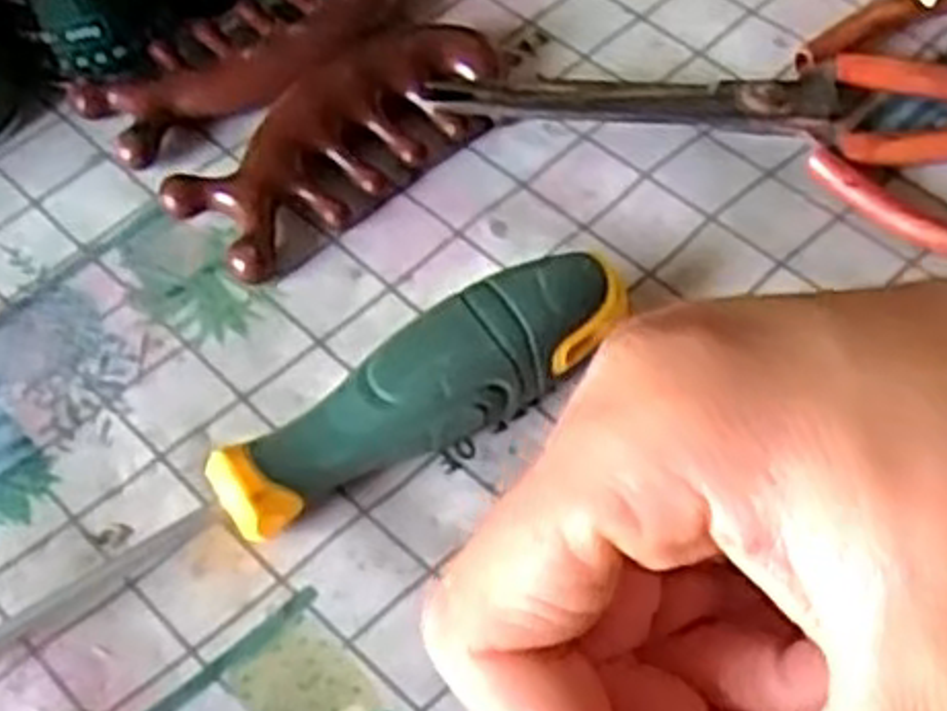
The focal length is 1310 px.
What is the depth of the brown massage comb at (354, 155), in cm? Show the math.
Edge pixels: (228, 259), (501, 53)
True size ≈ 9.8 cm
Size in the image = √((501 - 228)² + (259 - 53)²) = 342 px
Distance = focal length · true size / size in the image = 1310 · 9.8 / 342 = 37.5 cm
